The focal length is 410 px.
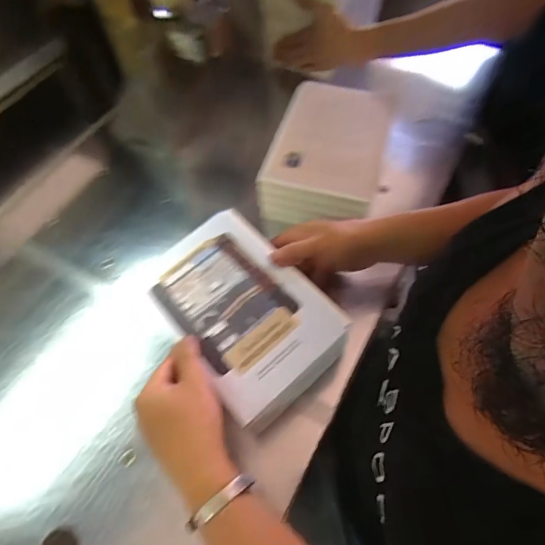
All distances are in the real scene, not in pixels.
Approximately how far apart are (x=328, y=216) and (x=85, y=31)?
19.47 inches

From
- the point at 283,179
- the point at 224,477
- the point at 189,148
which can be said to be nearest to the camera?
the point at 224,477

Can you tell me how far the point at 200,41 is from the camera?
55.2cm

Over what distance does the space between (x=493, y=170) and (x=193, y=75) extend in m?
0.577

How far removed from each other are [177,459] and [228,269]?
207 millimetres

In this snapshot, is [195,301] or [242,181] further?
[242,181]

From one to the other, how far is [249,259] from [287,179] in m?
0.132

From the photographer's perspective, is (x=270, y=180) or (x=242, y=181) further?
(x=242, y=181)

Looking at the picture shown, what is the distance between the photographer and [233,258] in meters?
0.475

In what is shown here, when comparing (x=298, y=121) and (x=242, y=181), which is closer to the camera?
(x=298, y=121)

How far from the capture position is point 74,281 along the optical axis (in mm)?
585

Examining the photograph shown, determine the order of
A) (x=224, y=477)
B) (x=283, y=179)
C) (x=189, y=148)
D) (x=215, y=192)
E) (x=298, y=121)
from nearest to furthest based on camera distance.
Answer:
(x=224, y=477) → (x=283, y=179) → (x=298, y=121) → (x=189, y=148) → (x=215, y=192)

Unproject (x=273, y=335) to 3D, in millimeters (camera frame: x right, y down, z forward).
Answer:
(1, 67, 430)

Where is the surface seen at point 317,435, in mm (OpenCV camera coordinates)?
(52, 186, 463)

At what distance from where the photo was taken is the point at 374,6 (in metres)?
0.730

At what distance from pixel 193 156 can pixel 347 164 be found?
0.308 metres

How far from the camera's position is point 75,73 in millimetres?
771

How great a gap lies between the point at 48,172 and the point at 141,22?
352 mm

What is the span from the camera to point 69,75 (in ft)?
2.528

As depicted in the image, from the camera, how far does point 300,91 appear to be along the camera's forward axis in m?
0.616

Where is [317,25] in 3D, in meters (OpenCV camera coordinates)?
(0.075, -0.408, 0.669)

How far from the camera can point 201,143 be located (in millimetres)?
711

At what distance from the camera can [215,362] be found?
0.421 meters
